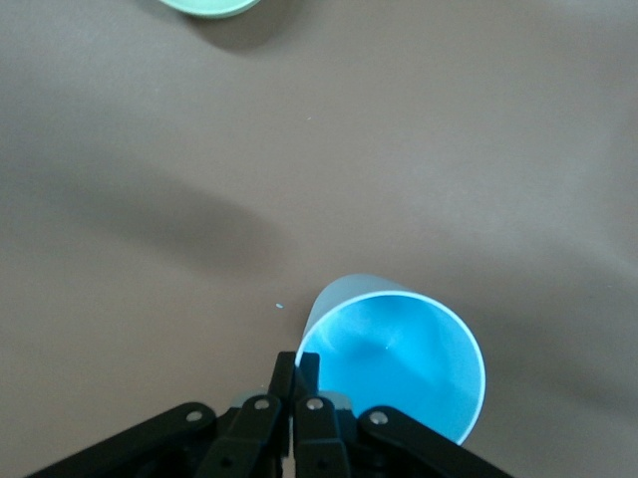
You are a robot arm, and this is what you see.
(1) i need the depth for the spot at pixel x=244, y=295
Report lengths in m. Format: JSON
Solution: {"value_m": 0.403}
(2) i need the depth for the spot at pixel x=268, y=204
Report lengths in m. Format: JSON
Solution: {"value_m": 0.386}
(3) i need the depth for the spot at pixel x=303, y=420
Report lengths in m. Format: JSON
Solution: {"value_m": 0.110}
